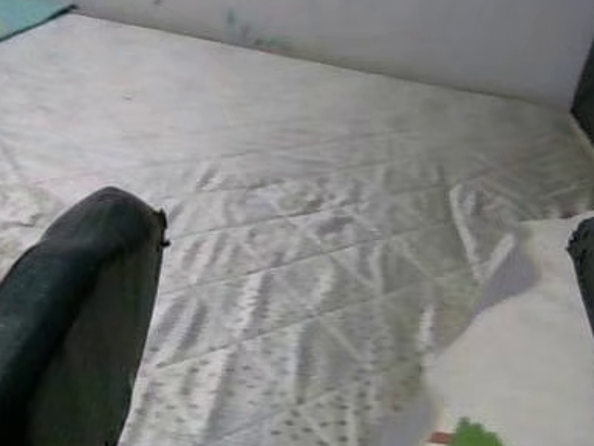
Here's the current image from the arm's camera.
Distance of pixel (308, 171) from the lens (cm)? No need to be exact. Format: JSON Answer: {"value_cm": 97}
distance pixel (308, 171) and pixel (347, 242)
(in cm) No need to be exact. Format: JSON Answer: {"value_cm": 19}
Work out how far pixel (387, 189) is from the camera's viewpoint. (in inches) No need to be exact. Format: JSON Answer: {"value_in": 38}
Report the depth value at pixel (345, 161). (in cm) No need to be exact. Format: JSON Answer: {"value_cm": 101}
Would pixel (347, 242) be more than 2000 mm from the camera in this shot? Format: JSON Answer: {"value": false}
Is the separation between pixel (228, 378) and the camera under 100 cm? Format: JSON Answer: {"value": true}
